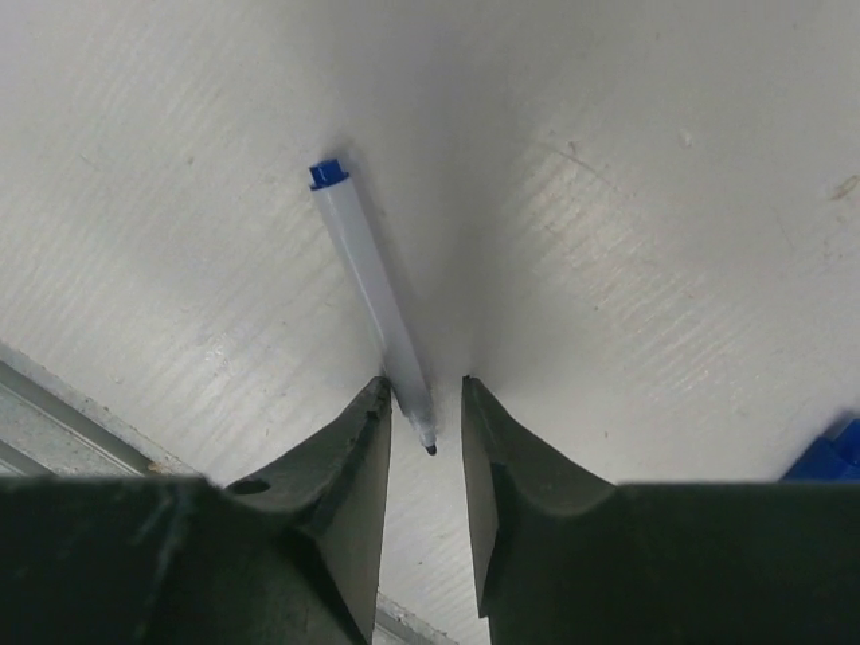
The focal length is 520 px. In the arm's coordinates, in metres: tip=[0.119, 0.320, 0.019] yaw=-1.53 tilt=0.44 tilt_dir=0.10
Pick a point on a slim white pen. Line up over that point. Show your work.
Slim white pen: pixel (332, 187)
Where the gripper would land: (426, 388)
Gap right in the image ≈ -0.022 m
Gap up in the image ≈ 0.057 m
Image right, in the arm's axes = (cos(yaw), sin(yaw)) = (cos(-1.53), sin(-1.53)) = (0.041, -0.999)
Image up, in the arm's axes = (-sin(yaw), cos(yaw)) = (0.999, 0.041)
Move = gap right × image right + gap up × image up = -0.022 × (0.041, -0.999) + 0.057 × (0.999, 0.041) = (0.056, 0.024) m
New position = tip + move = (0.119, 0.320) + (0.056, 0.024) = (0.175, 0.344) m
Length of the move = √(0.056² + 0.024²) = 0.061 m
Lined up before the move (within 0.02 m)? 0.061 ≥ 0.02, so no
